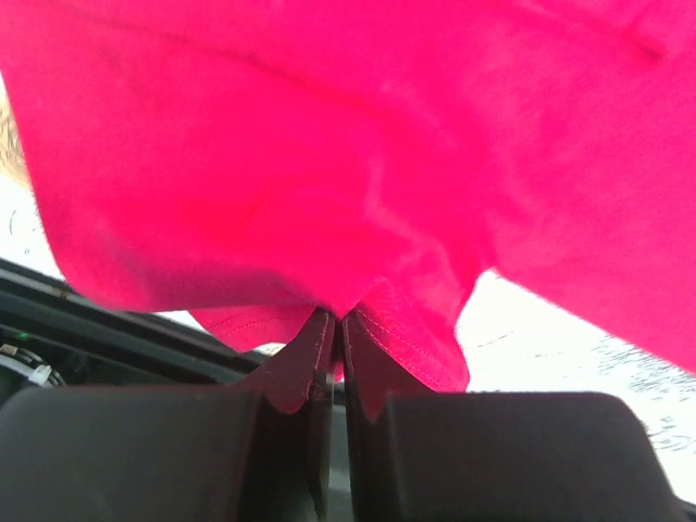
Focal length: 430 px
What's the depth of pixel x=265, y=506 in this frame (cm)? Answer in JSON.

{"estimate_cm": 3.9}

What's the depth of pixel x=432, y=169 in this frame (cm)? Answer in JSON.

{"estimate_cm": 17.1}

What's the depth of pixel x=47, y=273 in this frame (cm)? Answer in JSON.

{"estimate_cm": 19.1}

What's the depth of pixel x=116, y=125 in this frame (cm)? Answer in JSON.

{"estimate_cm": 15.5}

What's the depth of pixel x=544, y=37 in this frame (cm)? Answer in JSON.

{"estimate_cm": 15.3}

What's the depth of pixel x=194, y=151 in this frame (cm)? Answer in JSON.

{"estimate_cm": 16.0}

